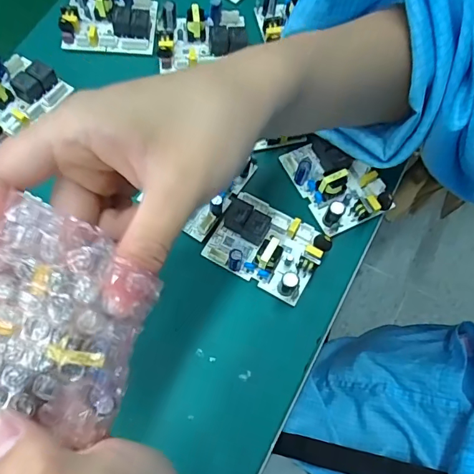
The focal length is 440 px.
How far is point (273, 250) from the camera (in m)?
0.319
